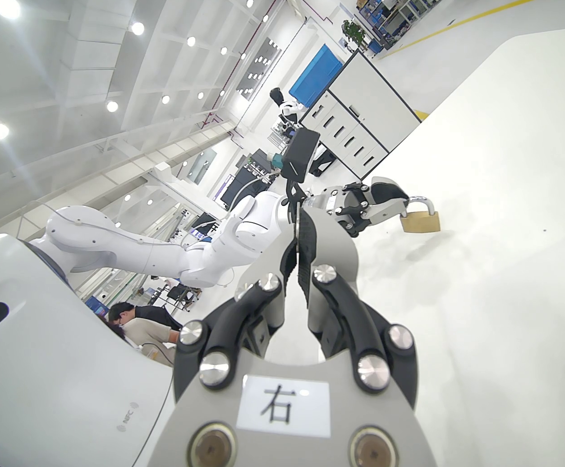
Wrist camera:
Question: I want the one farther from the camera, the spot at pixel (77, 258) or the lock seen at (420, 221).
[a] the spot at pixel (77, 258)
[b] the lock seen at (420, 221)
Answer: [a] the spot at pixel (77, 258)

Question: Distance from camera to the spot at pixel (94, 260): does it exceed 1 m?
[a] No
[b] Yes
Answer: [a] No

